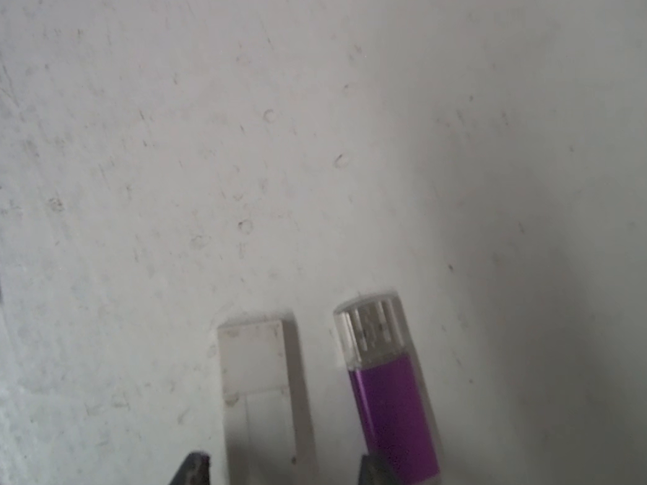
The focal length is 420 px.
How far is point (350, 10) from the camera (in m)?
0.132
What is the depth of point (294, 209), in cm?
12.1
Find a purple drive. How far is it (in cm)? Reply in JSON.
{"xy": [372, 330], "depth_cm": 11.4}
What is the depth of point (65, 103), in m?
0.115
